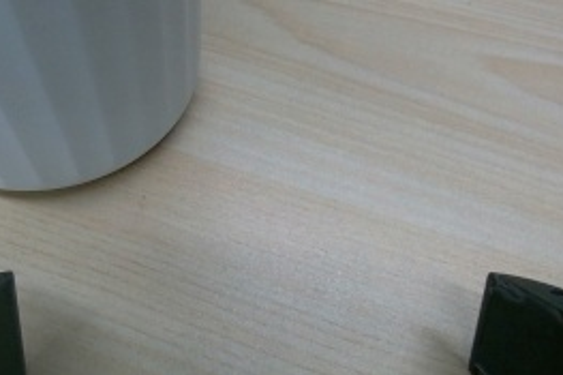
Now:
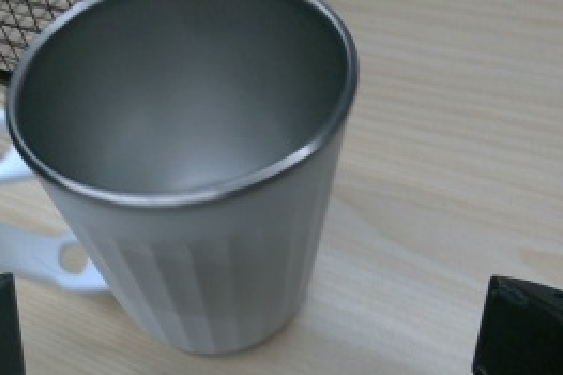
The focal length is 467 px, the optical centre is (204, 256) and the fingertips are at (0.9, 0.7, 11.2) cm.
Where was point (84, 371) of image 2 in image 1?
out of view
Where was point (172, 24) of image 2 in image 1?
out of view
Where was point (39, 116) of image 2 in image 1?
out of view
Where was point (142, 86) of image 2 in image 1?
out of view
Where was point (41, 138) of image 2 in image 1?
out of view
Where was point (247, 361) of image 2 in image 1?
[95, 200]
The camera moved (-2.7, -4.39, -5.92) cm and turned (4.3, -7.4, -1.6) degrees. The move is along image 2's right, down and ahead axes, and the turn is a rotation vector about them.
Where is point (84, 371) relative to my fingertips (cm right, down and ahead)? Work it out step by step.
In image 1: out of view, so can't triangulate
Depth by eye ≈ 18.1 cm
Right of the camera = (x - centre x) × depth / focal length = (84 - 204) × 18.1 / 467 = -4.7 cm
Down from the camera = (y - centre y) × depth / focal length = (371 - 256) × 18.1 / 467 = 4.5 cm
From the fingertips = (right, down, depth) - fingertips = (-4.7, 4.5, 18.1) - (0.9, 0.7, 11.2) = (-5.6, 3.8, 6.9) cm
Between the fingers? no
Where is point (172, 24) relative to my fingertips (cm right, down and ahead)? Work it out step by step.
In image 1: out of view, so can't triangulate
Depth by eye ≈ 14.0 cm
Right of the camera = (x - centre x) × depth / focal length = (172 - 204) × 14.0 / 467 = -1.0 cm
Down from the camera = (y - centre y) × depth / focal length = (24 - 256) × 14.0 / 467 = -7.0 cm
From the fingertips = (right, down, depth) - fingertips = (-1.0, -7.0, 14.0) - (0.9, 0.7, 11.2) = (-1.9, -7.7, 2.8) cm
Between the fingers? no
